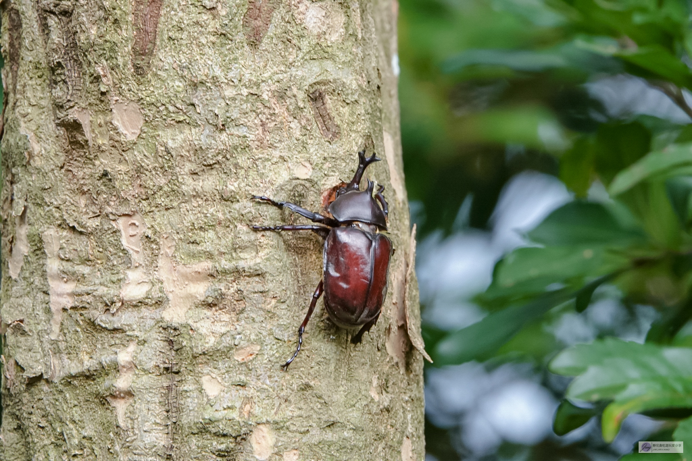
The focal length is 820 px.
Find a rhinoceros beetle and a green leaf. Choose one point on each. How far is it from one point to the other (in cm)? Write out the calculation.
Rhinoceros beetle: at (348, 254), depth ≈ 27.0 cm
Green leaf: at (492, 331), depth ≈ 33.6 cm
Offset across the image ≈ 6.8 cm
Depth offset = 33.6 - 27.0 = 6.6 cm
Straight-line distance = √(offset across the image² + depth offset²) = √(6.8² + 6.6²) = 9.5 cm
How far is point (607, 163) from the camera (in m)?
0.37
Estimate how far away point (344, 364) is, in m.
0.25
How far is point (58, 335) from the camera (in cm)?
24.7
